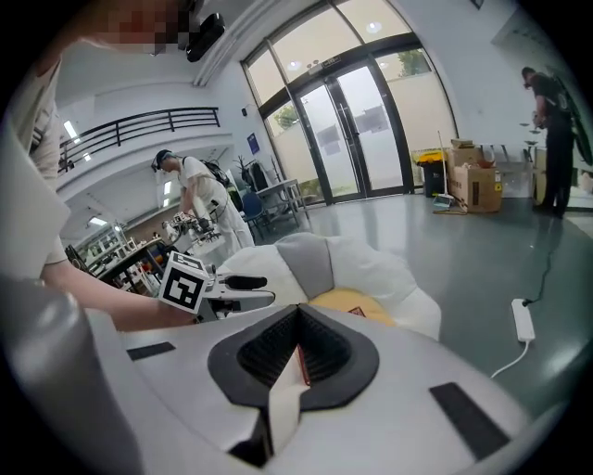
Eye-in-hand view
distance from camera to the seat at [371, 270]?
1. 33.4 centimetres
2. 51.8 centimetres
2. 51.8 centimetres

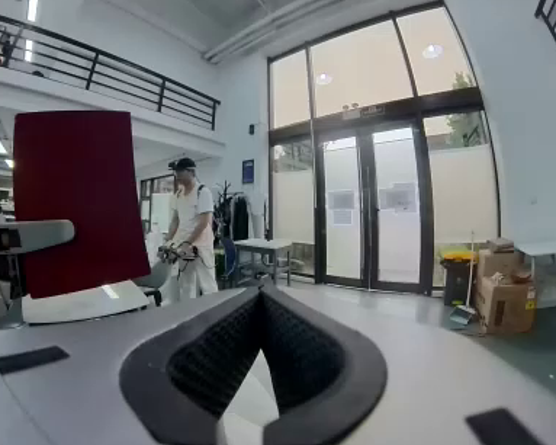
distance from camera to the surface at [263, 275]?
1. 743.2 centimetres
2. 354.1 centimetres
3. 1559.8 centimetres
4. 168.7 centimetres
2. 354.1 centimetres

